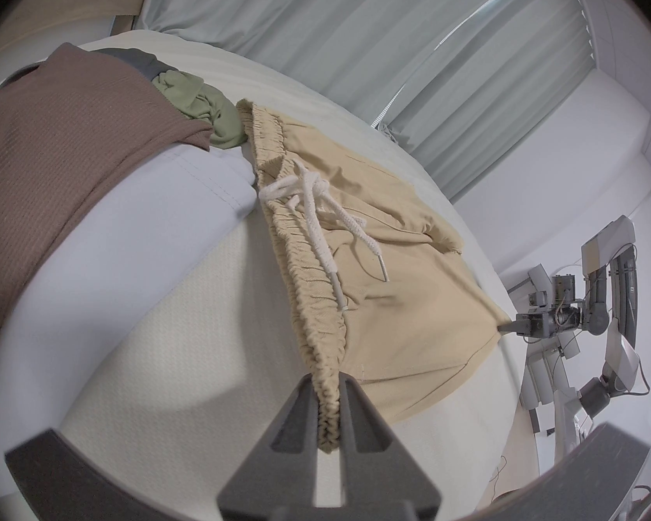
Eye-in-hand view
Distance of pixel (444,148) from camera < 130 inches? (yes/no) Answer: yes
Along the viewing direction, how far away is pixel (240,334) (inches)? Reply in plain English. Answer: It's 4.0 inches away.
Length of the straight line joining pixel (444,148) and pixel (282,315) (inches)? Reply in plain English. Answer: I get 74.3 inches.
